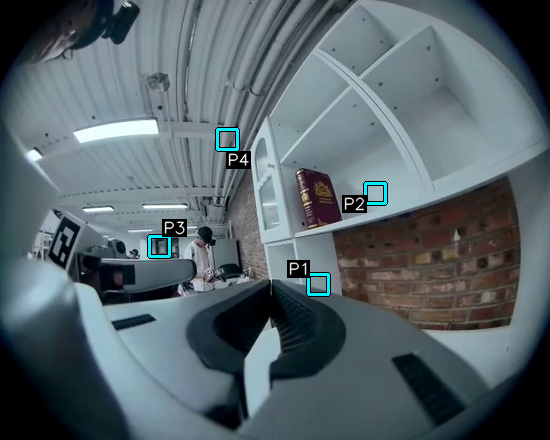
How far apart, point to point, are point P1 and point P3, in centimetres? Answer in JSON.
{"answer_cm": 476.1}
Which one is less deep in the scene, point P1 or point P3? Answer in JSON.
{"answer": "point P1"}
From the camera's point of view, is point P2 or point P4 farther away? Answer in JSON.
{"answer": "point P4"}
